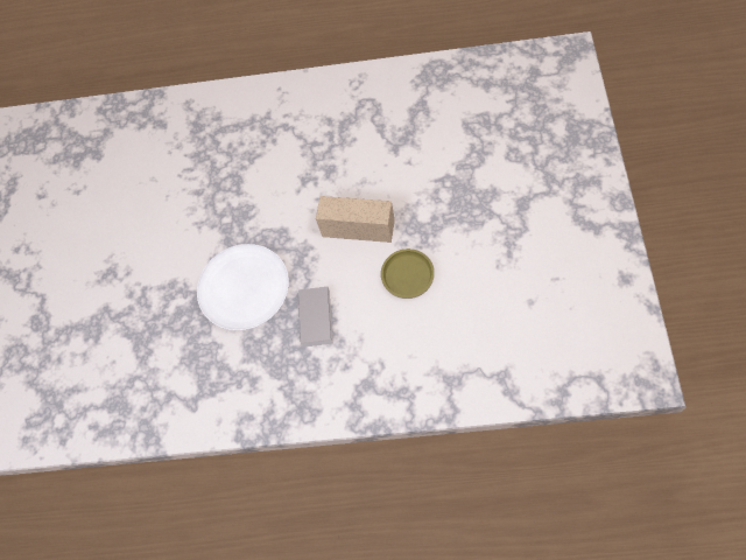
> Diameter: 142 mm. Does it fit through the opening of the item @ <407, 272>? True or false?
false
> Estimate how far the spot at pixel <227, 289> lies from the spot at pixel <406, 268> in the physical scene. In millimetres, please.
277 mm
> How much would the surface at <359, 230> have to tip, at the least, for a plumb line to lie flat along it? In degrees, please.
0°
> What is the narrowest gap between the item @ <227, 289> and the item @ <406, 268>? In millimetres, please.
141 mm
